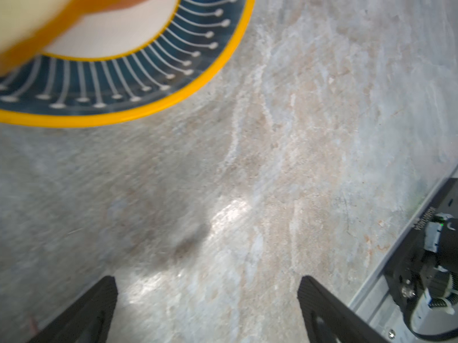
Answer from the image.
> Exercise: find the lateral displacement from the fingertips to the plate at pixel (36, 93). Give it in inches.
left 2.9 inches
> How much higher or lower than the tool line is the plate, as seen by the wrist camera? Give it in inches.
up 3.1 inches
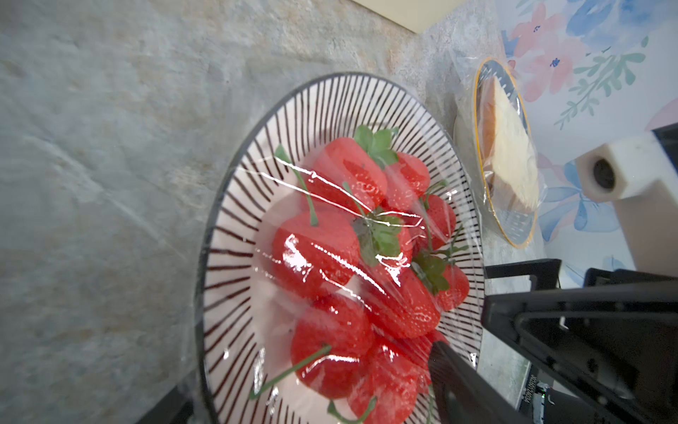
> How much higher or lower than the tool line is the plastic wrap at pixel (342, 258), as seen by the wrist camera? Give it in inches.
up 1.2 inches
